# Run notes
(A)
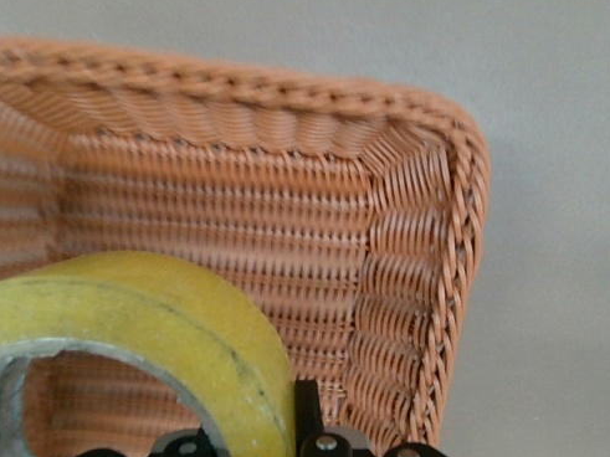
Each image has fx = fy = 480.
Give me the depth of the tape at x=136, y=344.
0.105 m.

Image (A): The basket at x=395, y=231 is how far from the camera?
0.252 m.

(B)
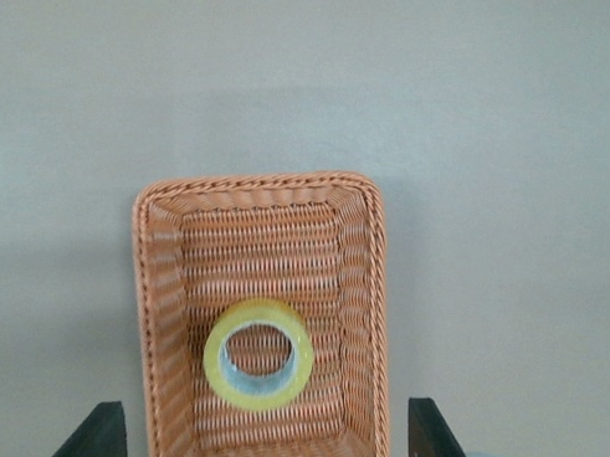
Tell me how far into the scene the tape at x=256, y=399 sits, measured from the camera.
0.499 m.

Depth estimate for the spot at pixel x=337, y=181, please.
0.468 m.

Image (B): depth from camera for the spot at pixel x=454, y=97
0.531 m.

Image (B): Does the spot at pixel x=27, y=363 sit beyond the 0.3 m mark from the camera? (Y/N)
Y.

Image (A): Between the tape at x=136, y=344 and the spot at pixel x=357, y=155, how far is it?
0.181 m.

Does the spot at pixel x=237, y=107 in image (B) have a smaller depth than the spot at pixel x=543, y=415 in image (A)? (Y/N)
N.

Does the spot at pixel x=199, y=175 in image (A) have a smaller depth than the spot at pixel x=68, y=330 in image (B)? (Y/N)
Y.

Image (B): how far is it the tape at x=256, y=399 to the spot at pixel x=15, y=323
0.279 m.

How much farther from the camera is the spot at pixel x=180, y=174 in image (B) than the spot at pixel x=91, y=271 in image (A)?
0.404 m.

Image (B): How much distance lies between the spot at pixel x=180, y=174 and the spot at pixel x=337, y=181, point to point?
0.174 m.

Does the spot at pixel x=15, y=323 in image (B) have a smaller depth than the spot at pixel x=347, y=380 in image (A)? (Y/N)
N.

